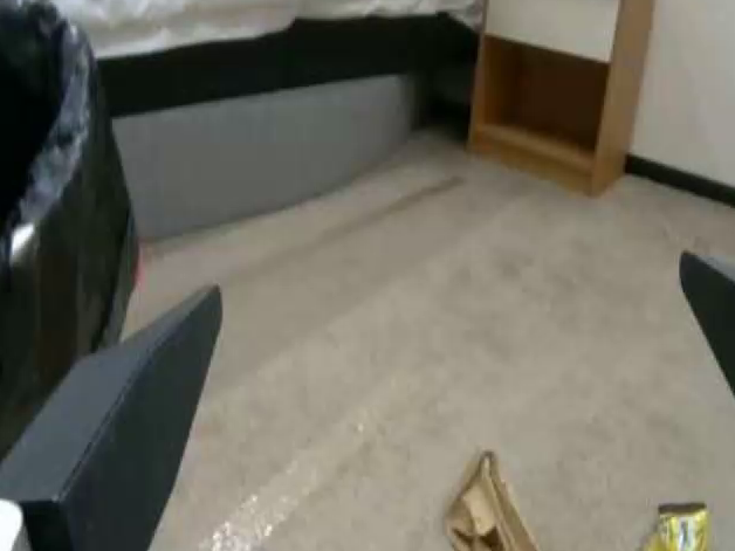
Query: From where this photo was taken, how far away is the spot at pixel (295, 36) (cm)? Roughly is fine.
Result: 113 centimetres
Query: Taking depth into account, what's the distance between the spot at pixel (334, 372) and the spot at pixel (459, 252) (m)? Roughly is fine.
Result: 0.45 metres
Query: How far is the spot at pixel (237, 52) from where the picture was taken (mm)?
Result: 1038 millimetres
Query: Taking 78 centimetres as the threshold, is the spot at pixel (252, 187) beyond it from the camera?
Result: yes
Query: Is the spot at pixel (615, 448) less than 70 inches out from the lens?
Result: yes
